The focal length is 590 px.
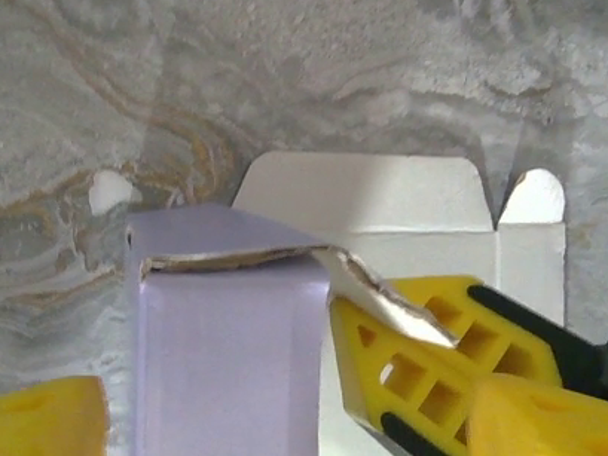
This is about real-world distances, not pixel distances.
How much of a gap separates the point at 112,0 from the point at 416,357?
0.19 m

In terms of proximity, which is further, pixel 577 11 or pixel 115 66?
pixel 577 11

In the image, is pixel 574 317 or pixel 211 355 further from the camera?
pixel 574 317

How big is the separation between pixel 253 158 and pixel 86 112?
0.07 meters

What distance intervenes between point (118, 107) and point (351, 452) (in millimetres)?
192

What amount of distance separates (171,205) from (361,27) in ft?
0.40

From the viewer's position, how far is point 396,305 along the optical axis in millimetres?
152

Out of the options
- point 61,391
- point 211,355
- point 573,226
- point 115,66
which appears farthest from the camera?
point 573,226

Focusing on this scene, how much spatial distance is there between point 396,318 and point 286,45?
15.3 cm

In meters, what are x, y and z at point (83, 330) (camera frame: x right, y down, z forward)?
(-0.093, 0.043, 0.245)

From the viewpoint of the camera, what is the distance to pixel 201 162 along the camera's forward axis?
0.835 ft

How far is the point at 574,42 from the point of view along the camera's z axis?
1.010 ft

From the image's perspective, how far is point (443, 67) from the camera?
0.29 m

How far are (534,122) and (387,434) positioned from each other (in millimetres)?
207

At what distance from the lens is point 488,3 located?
0.29 metres

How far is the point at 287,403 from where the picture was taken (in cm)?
12.8

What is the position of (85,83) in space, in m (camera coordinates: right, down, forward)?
(-0.092, -0.060, 0.237)

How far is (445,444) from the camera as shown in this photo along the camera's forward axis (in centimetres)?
15.4

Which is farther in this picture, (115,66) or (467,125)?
(467,125)

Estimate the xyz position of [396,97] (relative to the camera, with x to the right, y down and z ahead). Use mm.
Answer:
(44, -63, 280)

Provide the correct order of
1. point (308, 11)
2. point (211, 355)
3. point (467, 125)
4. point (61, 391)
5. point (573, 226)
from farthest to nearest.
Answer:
point (573, 226) → point (467, 125) → point (308, 11) → point (211, 355) → point (61, 391)

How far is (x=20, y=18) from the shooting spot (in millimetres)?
228

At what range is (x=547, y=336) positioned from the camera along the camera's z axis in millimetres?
161
